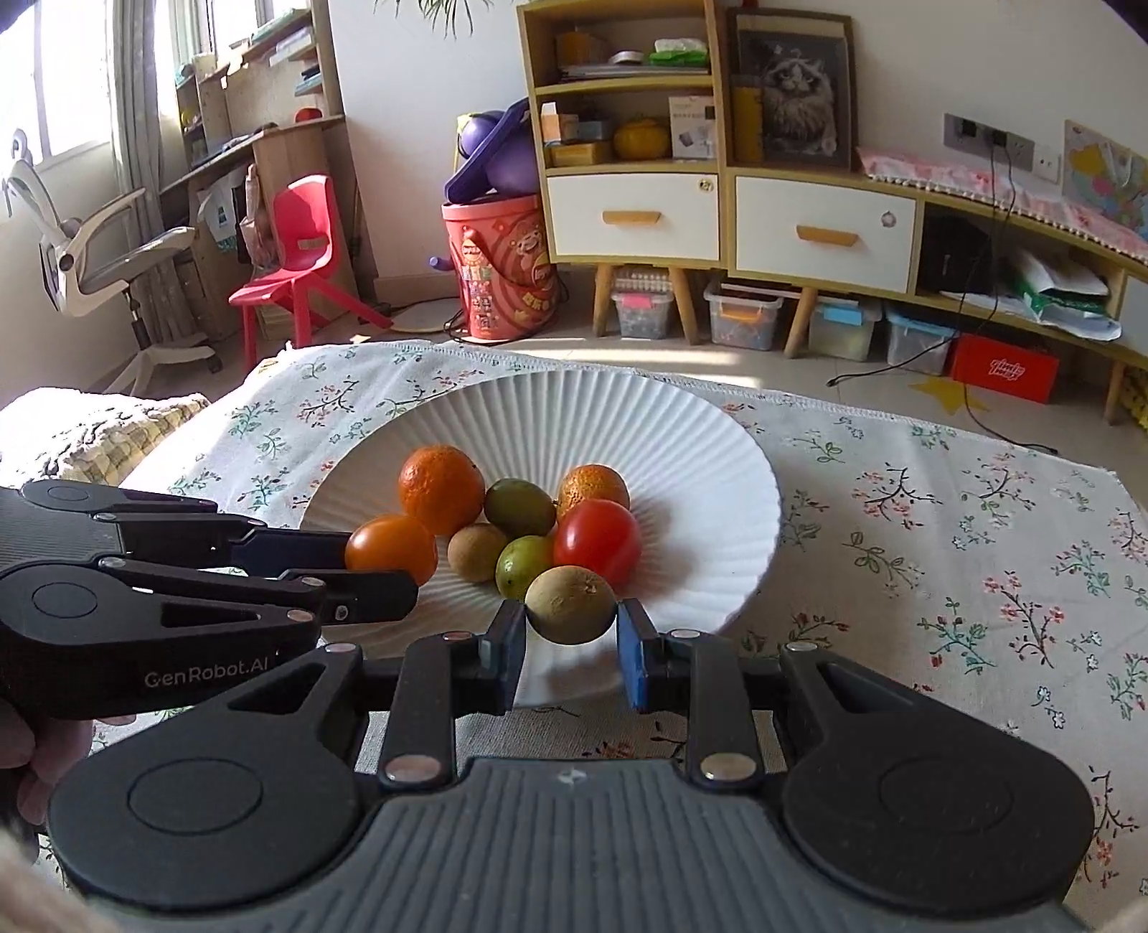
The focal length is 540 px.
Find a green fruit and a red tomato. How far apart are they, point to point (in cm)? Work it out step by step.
Green fruit: at (524, 509), depth ≈ 23.2 cm
Red tomato: at (600, 536), depth ≈ 19.1 cm
Offset in the image plane ≈ 3.2 cm
Depth offset = 23.2 − 19.1 = 4.1 cm
Total distance = √(offset in the image plane² + depth offset²) = √(3.2² + 4.1²) = 5.2 cm
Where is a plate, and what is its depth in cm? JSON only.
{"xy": [703, 487], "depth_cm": 23.1}
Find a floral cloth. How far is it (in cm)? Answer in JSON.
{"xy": [982, 571], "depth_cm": 20.6}
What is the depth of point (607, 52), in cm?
89.0
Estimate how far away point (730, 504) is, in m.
0.213
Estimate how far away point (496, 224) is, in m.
1.078
